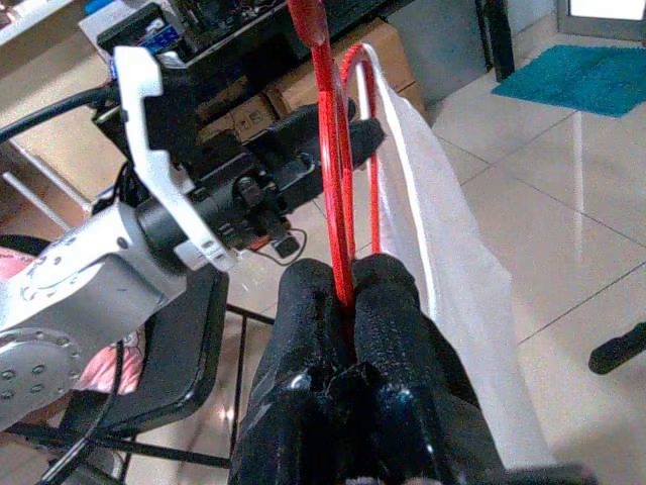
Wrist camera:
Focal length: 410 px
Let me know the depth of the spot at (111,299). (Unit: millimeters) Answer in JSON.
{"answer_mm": 210}
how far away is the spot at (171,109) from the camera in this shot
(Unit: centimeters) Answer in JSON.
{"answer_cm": 17.3}
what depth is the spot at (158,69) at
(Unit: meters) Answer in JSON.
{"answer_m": 0.165}
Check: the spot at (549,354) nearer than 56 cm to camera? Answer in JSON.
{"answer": false}
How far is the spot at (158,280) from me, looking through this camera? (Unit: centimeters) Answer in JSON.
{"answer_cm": 22.3}
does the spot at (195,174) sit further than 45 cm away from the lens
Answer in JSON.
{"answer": false}
